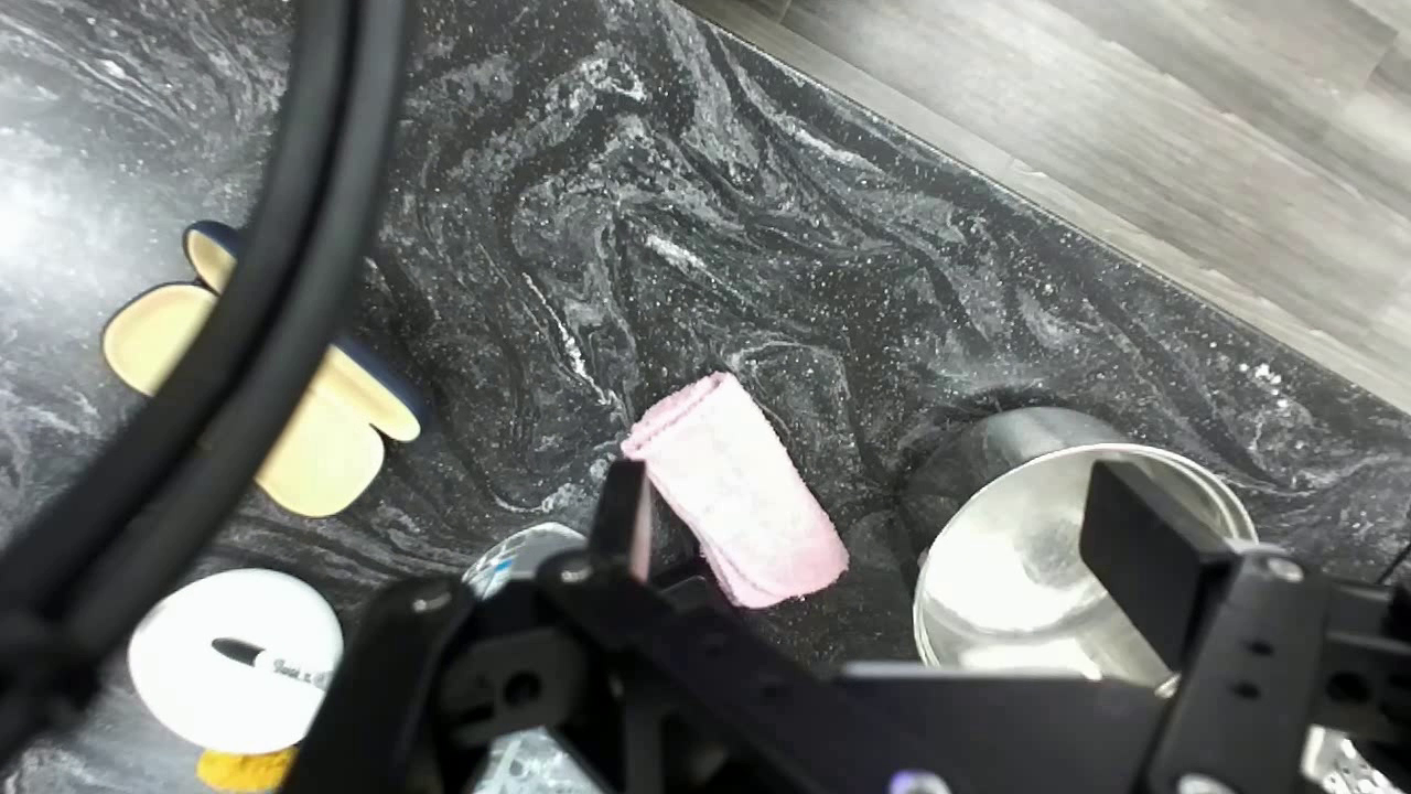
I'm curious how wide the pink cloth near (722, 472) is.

It measures about 7.2 centimeters.

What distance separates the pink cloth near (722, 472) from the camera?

Estimated at 47.4 centimeters.

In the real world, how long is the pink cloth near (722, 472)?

It measures roughly 14.9 centimeters.

